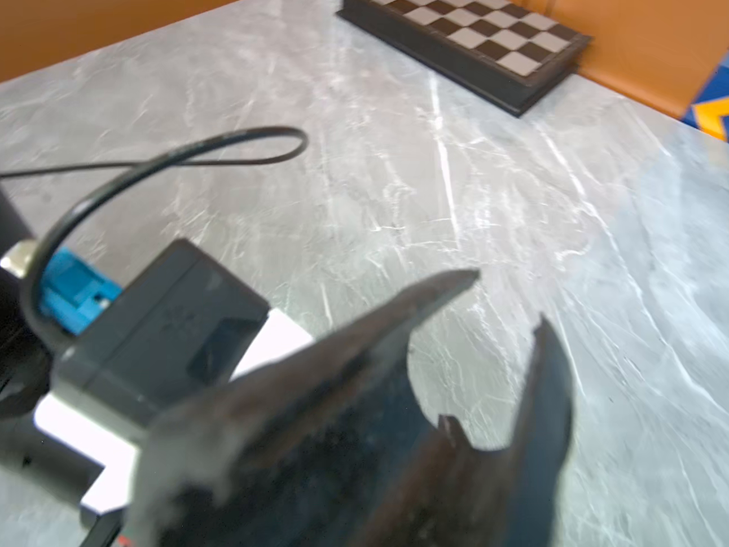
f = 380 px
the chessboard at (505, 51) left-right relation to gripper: right
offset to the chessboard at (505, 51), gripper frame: 12.9 cm right / 5.6 cm up / 41.3 cm forward
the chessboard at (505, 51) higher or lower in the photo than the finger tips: higher
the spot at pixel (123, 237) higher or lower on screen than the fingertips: higher
